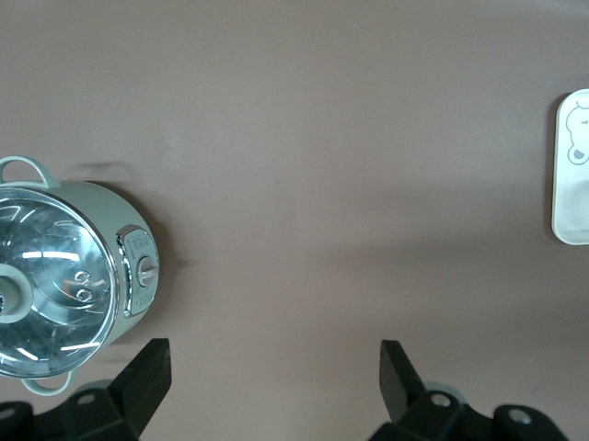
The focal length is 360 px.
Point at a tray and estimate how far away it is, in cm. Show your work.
Location: (572, 202)
Edges: (570, 94), (570, 244)
Apparent size = 244 - 94 = 150 px
True size ≈ 21.8 cm
Distance = focal length * true size / apparent size = 360 * 21.8 / 150 = 52.3 cm
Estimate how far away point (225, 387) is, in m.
0.586
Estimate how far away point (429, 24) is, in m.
0.503
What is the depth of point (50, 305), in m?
0.481
